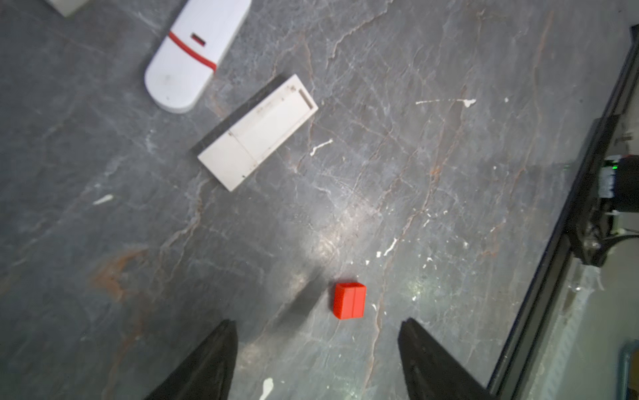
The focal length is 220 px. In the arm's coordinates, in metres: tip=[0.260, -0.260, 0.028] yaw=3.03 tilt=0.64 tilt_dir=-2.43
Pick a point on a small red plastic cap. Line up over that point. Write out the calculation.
Small red plastic cap: at (349, 304)
Spot straight below the gripper: (298, 306)
Offset right in the picture ≈ 0.027 m
Offset up in the picture ≈ -0.002 m
Picture right, in the arm's axes = (cos(yaw), sin(yaw)) = (cos(3.03), sin(3.03)) = (-0.994, 0.111)
Picture up, in the arm's axes = (-sin(yaw), cos(yaw)) = (-0.111, -0.994)
Move = offset right × picture right + offset up × picture up = 0.027 × (-0.994, 0.111) + (-0.002) × (-0.111, -0.994) = (-0.027, 0.005) m
Target = tip + move = (0.260, -0.260) + (-0.027, 0.005) = (0.233, -0.255) m
Distance to move = √((-0.027)² + 0.005²) = 0.027 m
Lined up to begin with (within 0.02 m)? 0.027 ≥ 0.02, so no
